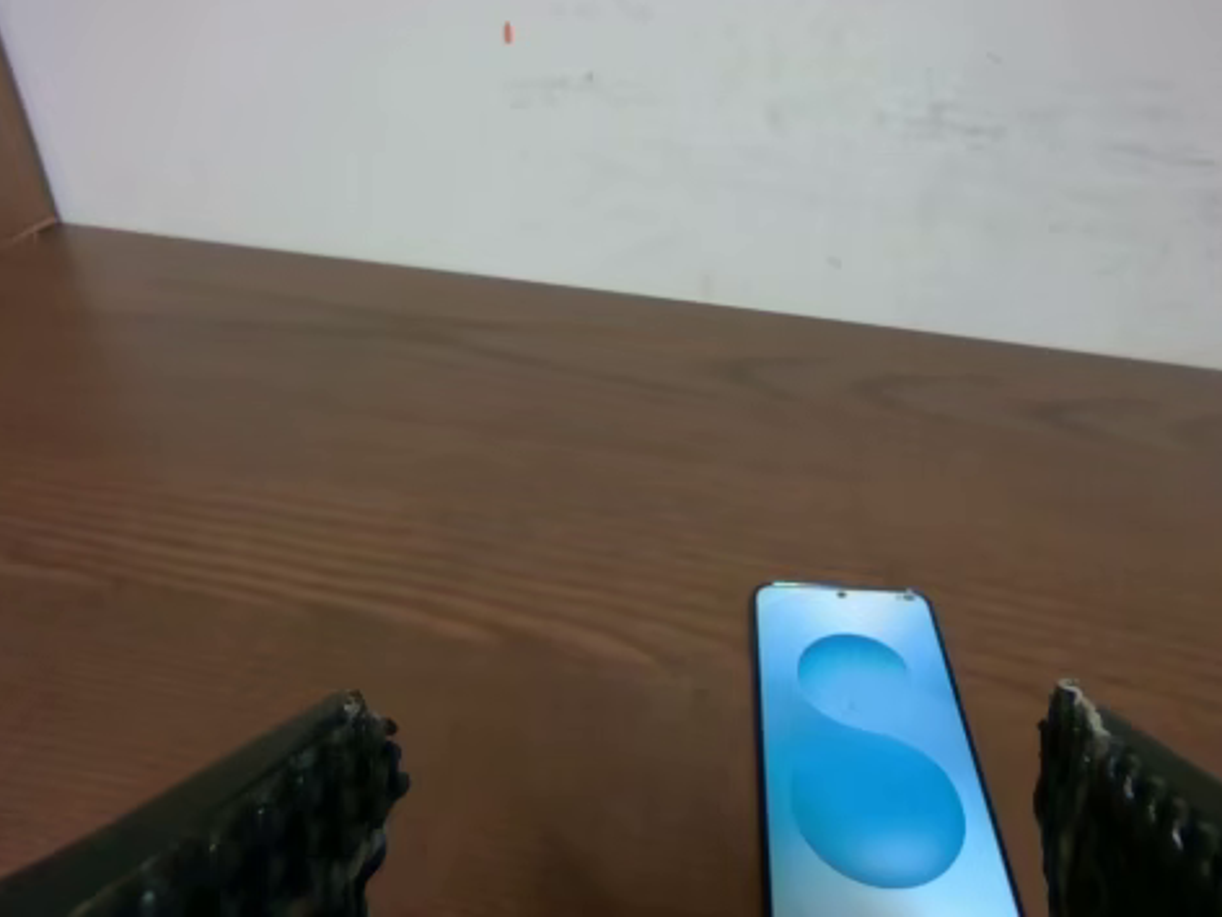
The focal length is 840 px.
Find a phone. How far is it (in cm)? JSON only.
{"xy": [881, 830], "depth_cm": 26.1}
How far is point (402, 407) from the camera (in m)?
0.46
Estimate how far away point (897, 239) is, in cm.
57.3
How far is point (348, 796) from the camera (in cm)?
9.4
